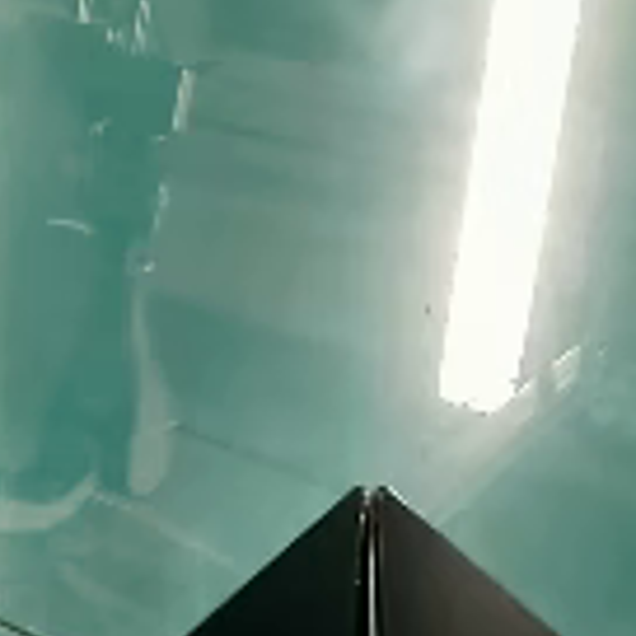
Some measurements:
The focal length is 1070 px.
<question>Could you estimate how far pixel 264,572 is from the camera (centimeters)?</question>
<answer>Its depth is about 13.0 centimetres.</answer>
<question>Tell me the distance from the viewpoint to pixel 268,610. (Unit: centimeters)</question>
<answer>Estimated at 11.9 centimetres.</answer>
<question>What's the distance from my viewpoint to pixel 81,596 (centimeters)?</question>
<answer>Somewhere near 39.2 centimetres.</answer>
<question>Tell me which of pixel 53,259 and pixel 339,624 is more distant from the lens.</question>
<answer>Pixel 53,259 lies farther out.</answer>
